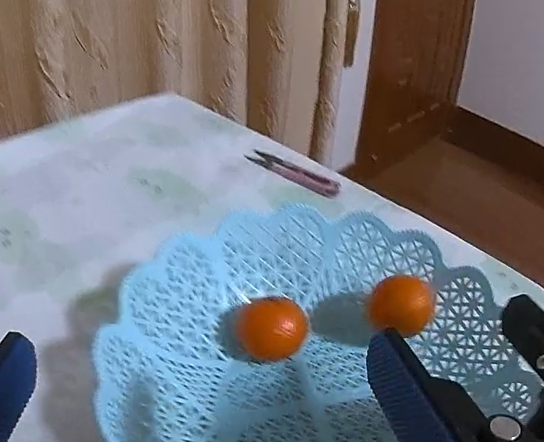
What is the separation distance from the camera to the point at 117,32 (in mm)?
703

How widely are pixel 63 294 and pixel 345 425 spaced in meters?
0.195

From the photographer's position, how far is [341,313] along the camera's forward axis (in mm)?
277

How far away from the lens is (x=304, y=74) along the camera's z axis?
0.941 m

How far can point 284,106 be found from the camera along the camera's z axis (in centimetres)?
94.8

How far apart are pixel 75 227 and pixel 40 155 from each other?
12.9 cm

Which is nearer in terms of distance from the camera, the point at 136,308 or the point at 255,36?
the point at 136,308

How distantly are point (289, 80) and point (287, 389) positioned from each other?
784 mm

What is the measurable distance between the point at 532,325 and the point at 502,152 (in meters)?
2.364

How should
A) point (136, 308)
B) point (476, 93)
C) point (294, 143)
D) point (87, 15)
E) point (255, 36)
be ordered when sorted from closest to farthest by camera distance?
point (136, 308), point (87, 15), point (255, 36), point (294, 143), point (476, 93)

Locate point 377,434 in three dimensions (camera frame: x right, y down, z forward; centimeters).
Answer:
(5.9, 11.1, 21.7)

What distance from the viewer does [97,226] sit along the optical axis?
1.104 feet

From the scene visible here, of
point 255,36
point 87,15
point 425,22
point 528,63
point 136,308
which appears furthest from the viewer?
point 528,63

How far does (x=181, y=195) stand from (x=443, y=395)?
321 millimetres

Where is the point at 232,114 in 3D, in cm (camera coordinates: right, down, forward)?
(-7.5, -21.1, 88.7)

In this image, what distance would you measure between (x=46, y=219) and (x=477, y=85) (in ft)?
7.610

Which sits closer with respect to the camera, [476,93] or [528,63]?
[528,63]

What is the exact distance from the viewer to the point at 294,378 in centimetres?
24.1

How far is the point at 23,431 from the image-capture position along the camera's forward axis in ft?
0.635

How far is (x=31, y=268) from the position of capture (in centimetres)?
29.0

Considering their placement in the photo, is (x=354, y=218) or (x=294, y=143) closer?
(x=354, y=218)

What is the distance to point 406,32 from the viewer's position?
154.9 centimetres

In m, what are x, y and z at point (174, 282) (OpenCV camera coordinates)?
(-0.053, 0.034, 0.244)
